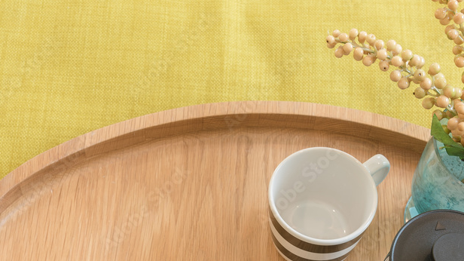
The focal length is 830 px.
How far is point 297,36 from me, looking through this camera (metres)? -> 0.903 metres
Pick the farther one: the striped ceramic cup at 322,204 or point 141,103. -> Point 141,103
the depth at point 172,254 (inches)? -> 27.1 inches
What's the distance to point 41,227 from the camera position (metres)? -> 0.698 metres
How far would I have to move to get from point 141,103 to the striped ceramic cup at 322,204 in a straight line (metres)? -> 0.261 metres
